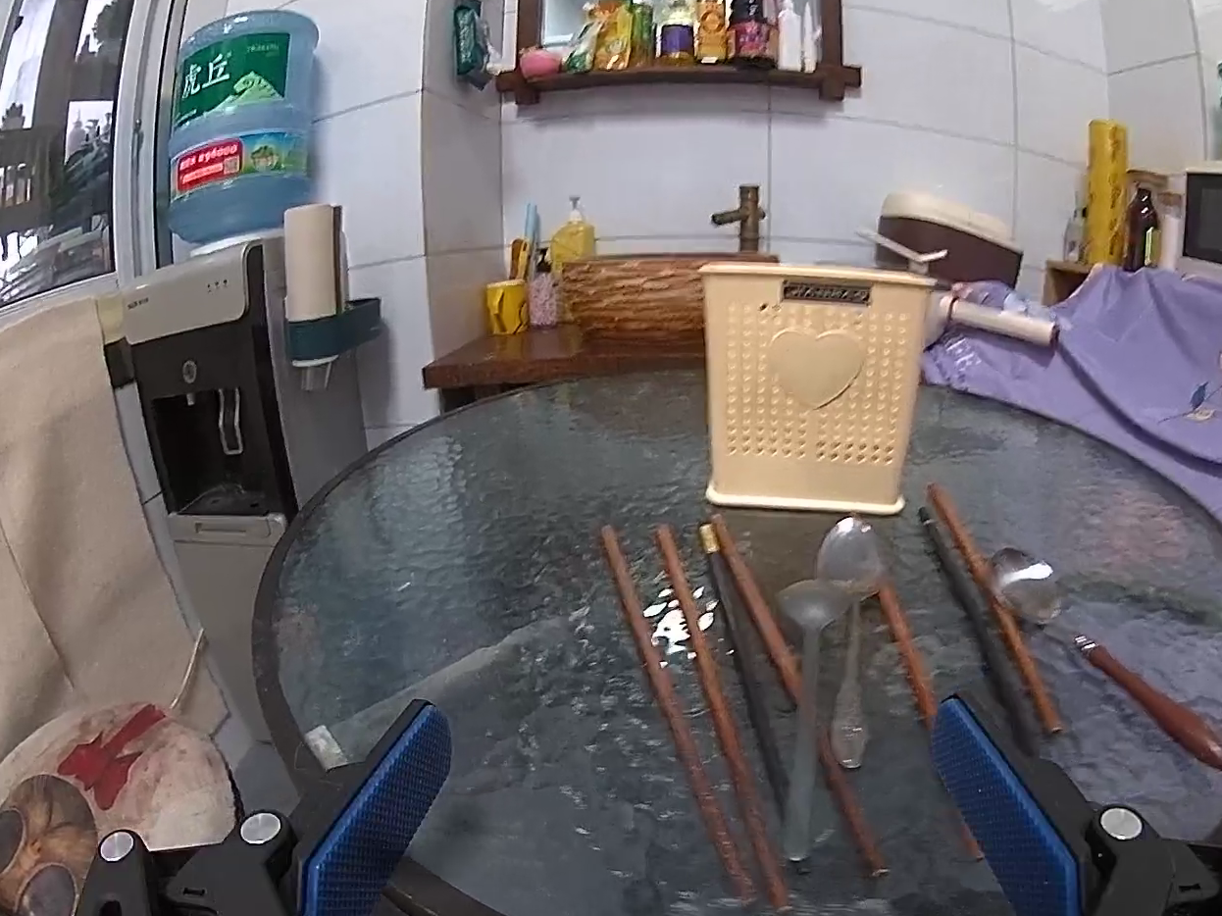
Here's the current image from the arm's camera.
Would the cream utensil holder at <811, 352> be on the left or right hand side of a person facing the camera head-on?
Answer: Left.
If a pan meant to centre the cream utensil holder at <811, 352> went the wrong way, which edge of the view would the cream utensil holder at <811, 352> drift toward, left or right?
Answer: Right.
